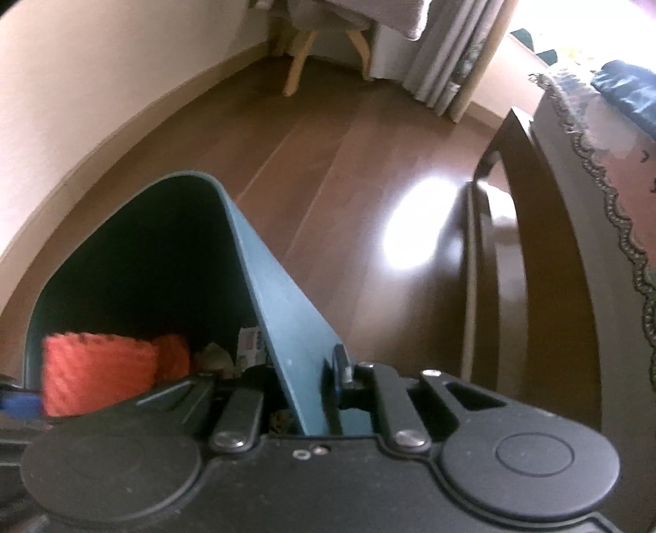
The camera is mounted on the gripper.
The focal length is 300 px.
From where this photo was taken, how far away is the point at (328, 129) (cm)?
71.9
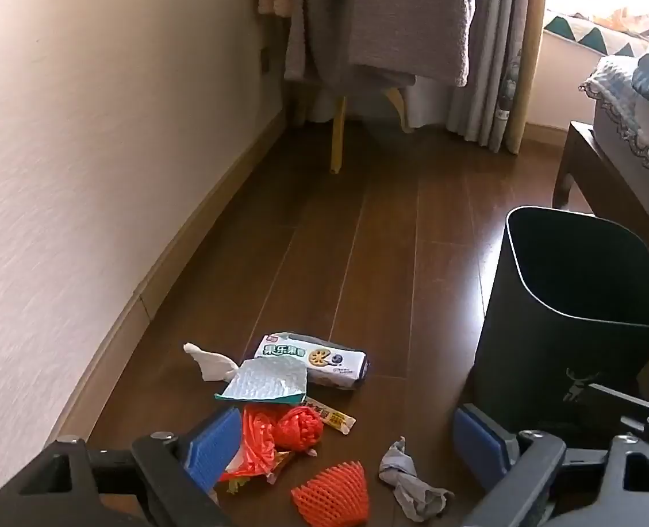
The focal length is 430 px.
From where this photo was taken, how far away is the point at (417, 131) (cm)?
138.4
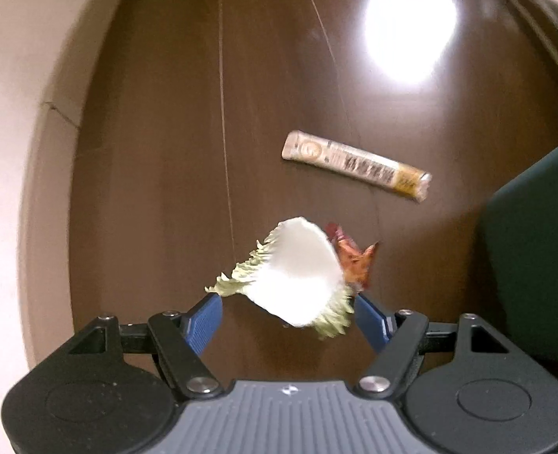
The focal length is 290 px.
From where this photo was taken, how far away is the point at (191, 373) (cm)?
6.3
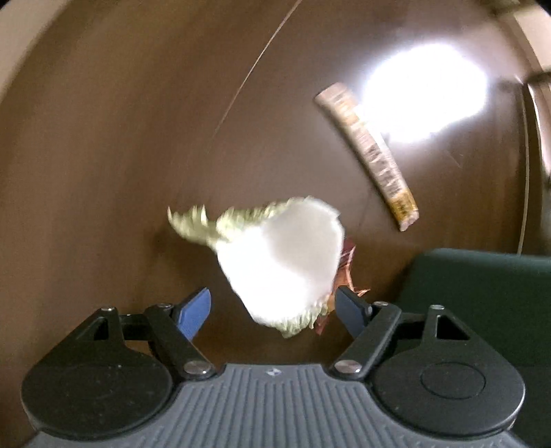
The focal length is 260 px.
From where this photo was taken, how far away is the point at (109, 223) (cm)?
15.0
